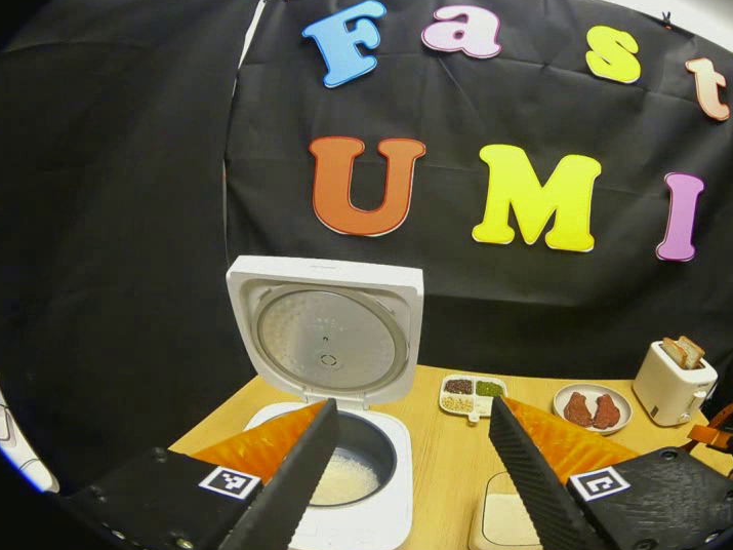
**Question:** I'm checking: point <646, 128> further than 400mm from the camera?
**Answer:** yes

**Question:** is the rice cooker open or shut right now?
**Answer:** it's open

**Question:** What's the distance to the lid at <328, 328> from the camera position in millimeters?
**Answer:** 380mm

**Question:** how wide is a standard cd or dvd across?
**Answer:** 12 cm

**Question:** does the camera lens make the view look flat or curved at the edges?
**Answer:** it looks curved, with a wide-angle, fisheye kind of distortion.

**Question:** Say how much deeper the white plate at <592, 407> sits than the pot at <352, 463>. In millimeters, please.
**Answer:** 100mm

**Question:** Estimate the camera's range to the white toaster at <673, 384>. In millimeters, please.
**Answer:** 378mm

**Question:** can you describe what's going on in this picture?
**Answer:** a two-fingered gripper with orange pads is held over a light wooden table set with food and kitchen items, including a rice cooker, a toaster, a divided dish and a plate. behind the table hangs a black cloth with big colourful letters on it.

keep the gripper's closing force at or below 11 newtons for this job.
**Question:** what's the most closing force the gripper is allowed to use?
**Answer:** 11 newtons

